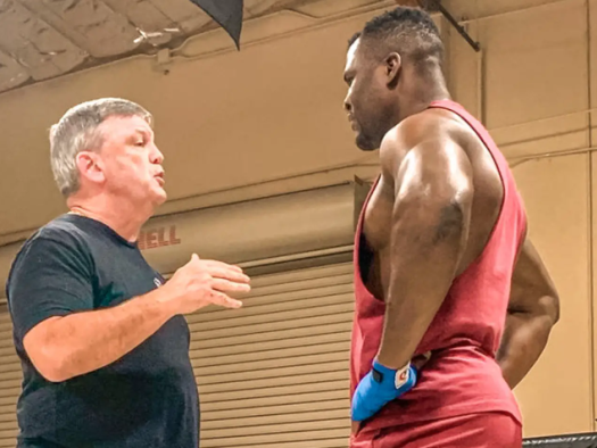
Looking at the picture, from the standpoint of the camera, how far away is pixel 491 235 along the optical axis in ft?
6.35

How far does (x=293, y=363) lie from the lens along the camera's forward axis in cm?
485

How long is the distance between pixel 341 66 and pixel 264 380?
1.41m

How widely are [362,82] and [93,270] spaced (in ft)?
2.01

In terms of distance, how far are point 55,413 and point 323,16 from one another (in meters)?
3.37

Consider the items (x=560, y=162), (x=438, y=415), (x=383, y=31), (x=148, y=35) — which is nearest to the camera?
(x=438, y=415)

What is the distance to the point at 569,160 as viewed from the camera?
14.6 ft

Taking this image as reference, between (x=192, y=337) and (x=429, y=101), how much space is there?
10.6 ft

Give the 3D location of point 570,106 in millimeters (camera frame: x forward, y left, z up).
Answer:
(4501, -1074, 465)

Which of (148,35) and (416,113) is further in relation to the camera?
(148,35)

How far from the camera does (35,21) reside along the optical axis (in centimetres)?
528

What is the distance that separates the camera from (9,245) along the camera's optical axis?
545cm

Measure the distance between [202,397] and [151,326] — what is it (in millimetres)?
3167

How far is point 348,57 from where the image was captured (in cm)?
221

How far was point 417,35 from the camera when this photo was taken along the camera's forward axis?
212cm

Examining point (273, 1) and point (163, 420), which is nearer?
point (163, 420)

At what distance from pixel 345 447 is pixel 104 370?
8.83 feet

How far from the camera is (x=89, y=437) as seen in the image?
201 centimetres

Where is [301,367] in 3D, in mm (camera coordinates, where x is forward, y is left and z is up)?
(4819, -14, -613)

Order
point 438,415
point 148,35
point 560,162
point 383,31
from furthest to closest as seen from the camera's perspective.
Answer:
1. point 148,35
2. point 560,162
3. point 383,31
4. point 438,415

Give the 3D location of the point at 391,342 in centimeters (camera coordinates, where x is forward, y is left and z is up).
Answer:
(179, -15, -19)

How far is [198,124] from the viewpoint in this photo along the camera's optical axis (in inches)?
210

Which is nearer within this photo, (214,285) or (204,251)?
(214,285)
